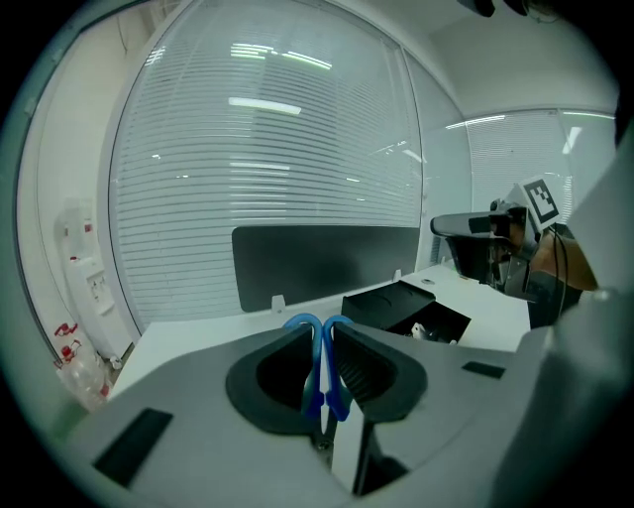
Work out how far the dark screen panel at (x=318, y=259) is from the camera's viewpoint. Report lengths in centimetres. ~44.7 centimetres
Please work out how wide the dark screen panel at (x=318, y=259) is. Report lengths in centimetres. ~23.6 centimetres
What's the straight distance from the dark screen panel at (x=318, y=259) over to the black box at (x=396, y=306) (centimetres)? ~25.3 centimetres
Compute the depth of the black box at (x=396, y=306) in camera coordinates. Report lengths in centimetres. ~34.4 centimetres
